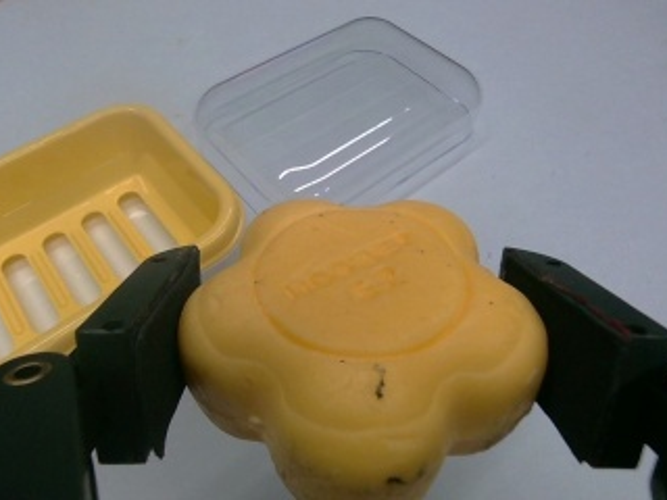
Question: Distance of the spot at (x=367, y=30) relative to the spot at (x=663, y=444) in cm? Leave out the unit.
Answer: 28.0

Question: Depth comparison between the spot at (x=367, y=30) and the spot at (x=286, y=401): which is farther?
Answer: spot at (x=367, y=30)

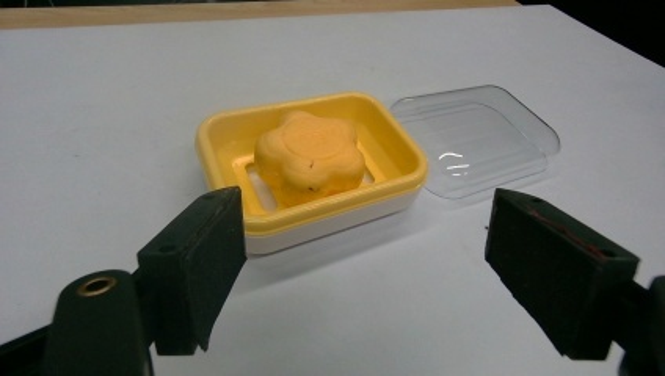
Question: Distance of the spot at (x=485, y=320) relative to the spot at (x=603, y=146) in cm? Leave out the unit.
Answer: 24.2

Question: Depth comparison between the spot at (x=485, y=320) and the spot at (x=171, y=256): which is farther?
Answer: spot at (x=485, y=320)

